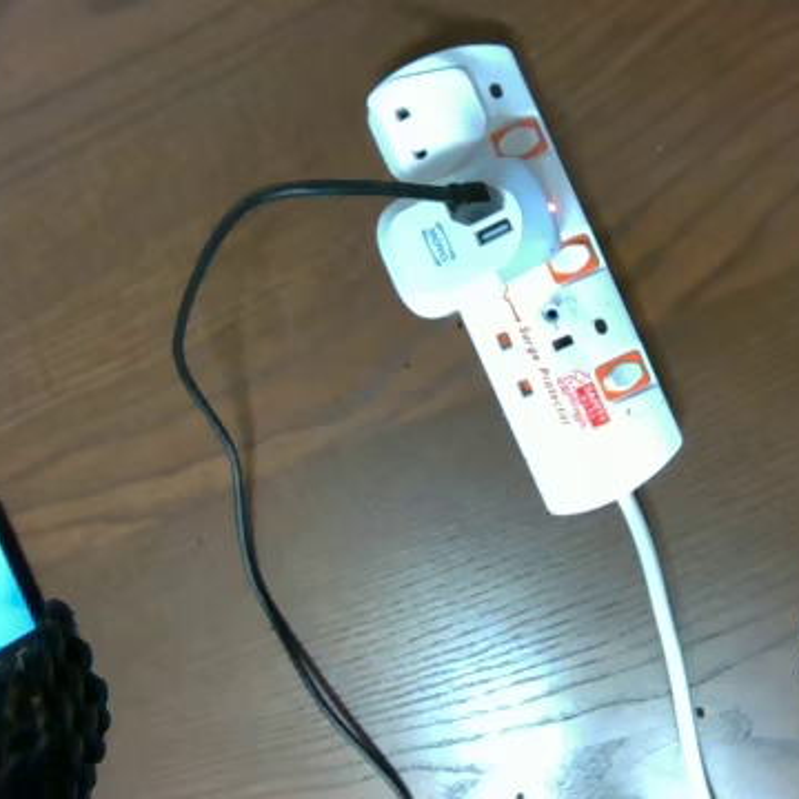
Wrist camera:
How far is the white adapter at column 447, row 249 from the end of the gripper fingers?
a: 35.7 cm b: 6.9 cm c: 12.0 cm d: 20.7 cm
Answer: d: 20.7 cm
